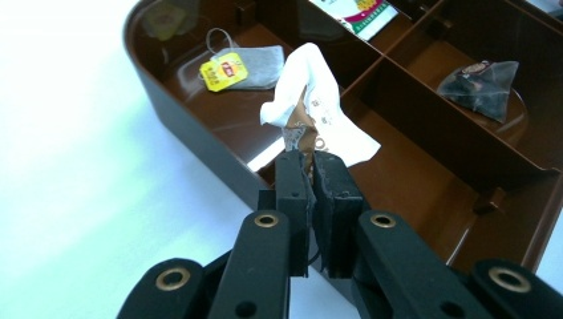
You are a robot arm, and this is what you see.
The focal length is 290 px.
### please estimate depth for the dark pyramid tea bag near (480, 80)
Maybe 22.9 centimeters.

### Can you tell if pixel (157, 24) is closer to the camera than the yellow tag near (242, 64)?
Yes.

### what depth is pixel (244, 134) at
Depth: 21.0 centimeters.

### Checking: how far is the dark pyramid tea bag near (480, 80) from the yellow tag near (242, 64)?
I'd say 19.0 centimeters.

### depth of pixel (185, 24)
Estimated at 20.7 centimeters.

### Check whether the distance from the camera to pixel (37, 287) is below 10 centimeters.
No.

